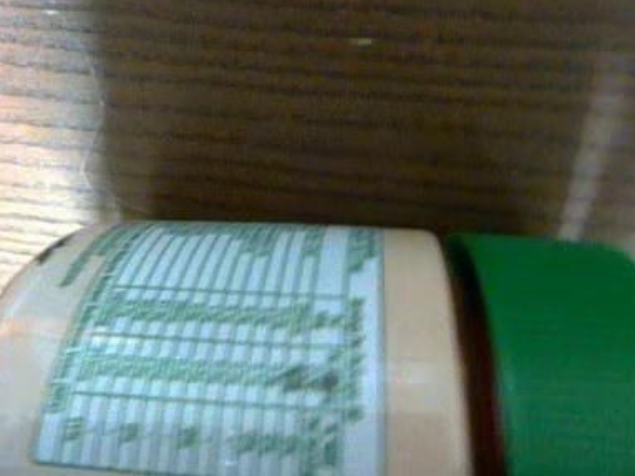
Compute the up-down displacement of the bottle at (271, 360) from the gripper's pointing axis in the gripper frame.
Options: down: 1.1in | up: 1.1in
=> up: 1.1in
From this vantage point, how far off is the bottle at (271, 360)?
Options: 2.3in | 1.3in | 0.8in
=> 2.3in
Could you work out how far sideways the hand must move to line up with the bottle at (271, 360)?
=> Left: 0.1in.
